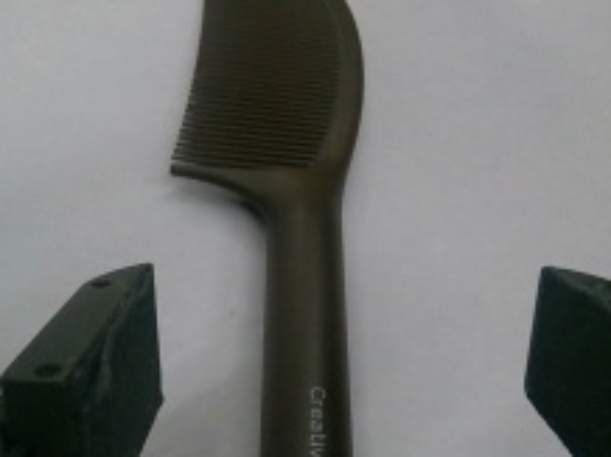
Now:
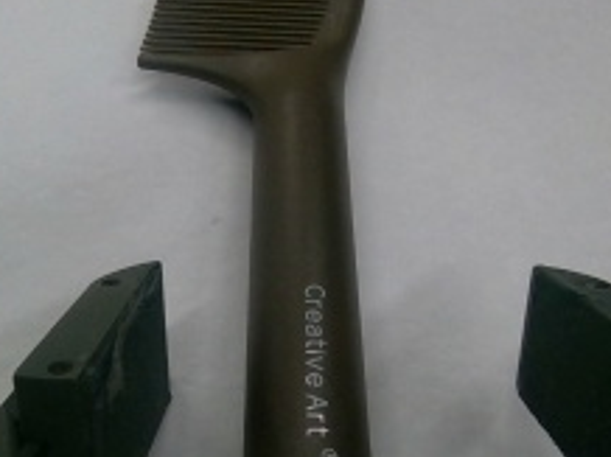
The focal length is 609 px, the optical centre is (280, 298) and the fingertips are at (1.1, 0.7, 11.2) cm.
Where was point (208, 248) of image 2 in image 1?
[225, 337]
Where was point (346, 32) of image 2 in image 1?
[345, 151]
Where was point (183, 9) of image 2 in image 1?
[206, 129]
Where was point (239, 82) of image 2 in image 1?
[253, 191]
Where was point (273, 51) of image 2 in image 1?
[282, 167]
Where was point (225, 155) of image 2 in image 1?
[241, 253]
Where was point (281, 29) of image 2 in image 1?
[289, 149]
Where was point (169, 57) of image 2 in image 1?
[195, 167]
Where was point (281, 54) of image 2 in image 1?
[289, 170]
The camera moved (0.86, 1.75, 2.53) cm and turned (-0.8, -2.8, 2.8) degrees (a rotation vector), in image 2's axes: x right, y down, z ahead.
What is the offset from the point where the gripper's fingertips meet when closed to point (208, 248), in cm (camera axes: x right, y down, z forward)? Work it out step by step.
In image 1: (225, 337)
Lens distortion: small
With the camera's turn undone = (225, 337) rotated by (0.8, 2.8, -2.8) degrees = (257, 330)
Parallax in y = 330 - 248 = 82 px
Pixels from centre = 330 - 298 = 32 px
Depth = (focal length · move down - pixels from centre · move ahead) / parallax = (609 · 1.75 - 32 · 2.53) / 82 = (1065.75 - 80.96) / 82 = 984.79 / 82 = 12.0 cm
Right of the camera = (x - centre x) · depth / focal length = (208 - 280) · 12.0 / 609 = -1.4 cm
Down from the camera = (y - centre y) · depth / focal length = (248 - 298) · 12.0 / 609 = -1.0 cm
From the fingertips = (right, down, depth) - fingertips = (-1.4, -1.0, 12.0) - (1.1, 0.7, 11.2) = (-2.5, -1.7, 0.8) cm
Between the fingers? maybe
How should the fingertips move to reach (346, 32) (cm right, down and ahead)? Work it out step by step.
In image 1: (345, 151)
Lens distortion: small
With the camera's turn undone = (345, 151) rotated by (0.8, 2.8, -2.8) degrees = (368, 137)
Parallax in y = 137 - 32 = 105 px
Pixels from centre = 137 - 298 = -161 px
Depth = (focal length · move down - pixels from centre · move ahead) / parallax = (609 · 1.75 - (-161) · 2.53) / 105 = (1065.75 - (-407.33)) / 105 = 1473.08 / 105 = 14.0 cm
Right of the camera = (x - centre x) · depth / focal length = (346 - 280) · 14.0 / 609 = 1.5 cm
Down from the camera = (y - centre y) · depth / focal length = (32 - 298) · 14.0 / 609 = -6.1 cm
From the fingertips = (right, down, depth) - fingertips = (1.5, -6.1, 14.0) - (1.1, 0.7, 11.2) = (0.4, -6.8, 2.8) cm
Between the fingers? no
